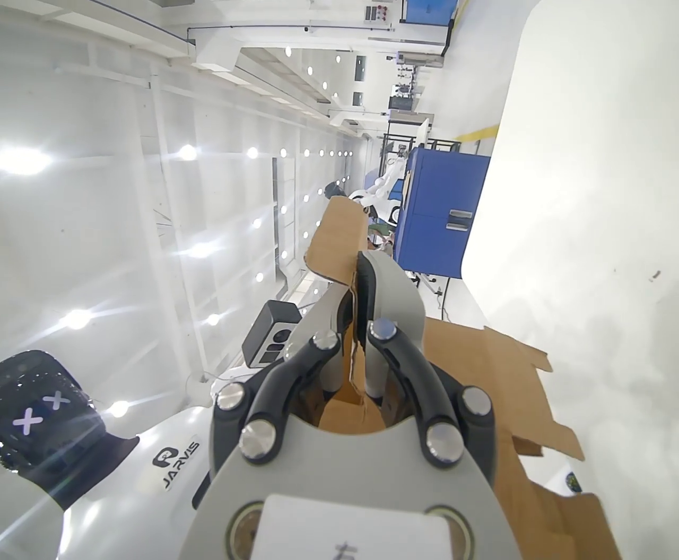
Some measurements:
> camera to the spot at (187, 113) longer than camera to the spot at (85, 182)?
yes
> For this image, is the camera closer to the spot at (568, 341) or not, when compared with the spot at (344, 61)?
yes
> Camera distance of the spot at (336, 313) in metres?
0.10 m
> depth of the spot at (310, 183)
In metres, please.
7.19 m
> Is the spot at (461, 522) less than 0.02 m out from the lens?
no
